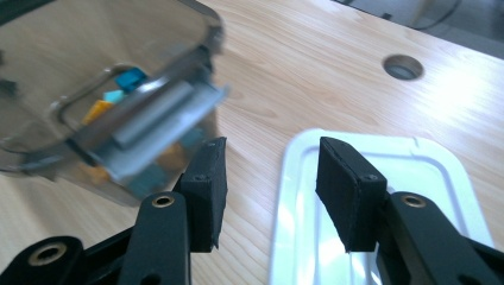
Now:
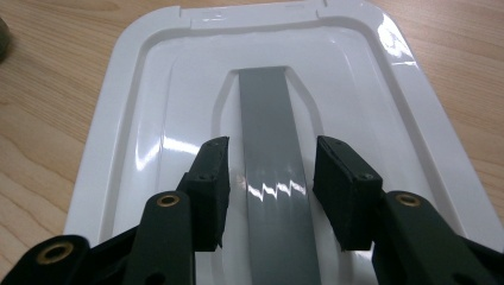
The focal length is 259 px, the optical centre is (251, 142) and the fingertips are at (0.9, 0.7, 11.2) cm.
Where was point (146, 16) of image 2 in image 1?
[304, 132]
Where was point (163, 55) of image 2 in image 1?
[313, 160]
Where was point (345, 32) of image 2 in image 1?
[428, 166]
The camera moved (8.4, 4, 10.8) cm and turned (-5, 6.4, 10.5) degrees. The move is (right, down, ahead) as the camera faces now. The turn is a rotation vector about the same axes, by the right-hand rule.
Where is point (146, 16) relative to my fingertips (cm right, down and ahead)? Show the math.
In image 1: (304, 132)
Lens distortion: small
Without the rotation = (304, 132) rotated by (5, -6.4, -10.5) degrees = (270, 103)
Shift in x = 270 - 146 = 124 px
Pixels from centre = 270 - 251 = 19 px
Depth = (focal length * move right - pixels from centre * move ahead) / shift = (259 * 8.4 - 19 * 10.8) / 124 = (2175.6 - 205.2) / 124 = 1970.4 / 124 = 15.9 cm
Right of the camera = (x - centre x) * depth / focal length = (146 - 251) * 15.9 / 259 = -6.4 cm
Down from the camera = (y - centre y) * depth / focal length = (16 - 142) * 15.9 / 259 = -7.7 cm
Offset = (right, down, depth) - fingertips = (-6.4, -7.7, 15.9) - (0.9, 0.7, 11.2) = (-7.3, -8.4, 4.7) cm
Between the fingers? no
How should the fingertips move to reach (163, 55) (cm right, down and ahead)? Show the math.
In image 1: (313, 160)
Lens distortion: small
Without the rotation = (313, 160) rotated by (5, -6.4, -10.5) degrees = (283, 129)
Shift in x = 283 - 163 = 120 px
Pixels from centre = 283 - 251 = 32 px
Depth = (focal length * move right - pixels from centre * move ahead) / shift = (259 * 8.4 - 32 * 10.8) / 120 = (2175.6 - 345.6) / 120 = 1830 / 120 = 15.2 cm
Right of the camera = (x - centre x) * depth / focal length = (163 - 251) * 15.2 / 259 = -5.2 cm
Down from the camera = (y - centre y) * depth / focal length = (55 - 142) * 15.2 / 259 = -5.1 cm
Offset = (right, down, depth) - fingertips = (-5.2, -5.1, 15.2) - (0.9, 0.7, 11.2) = (-6.1, -5.8, 4.0) cm
Between the fingers? no
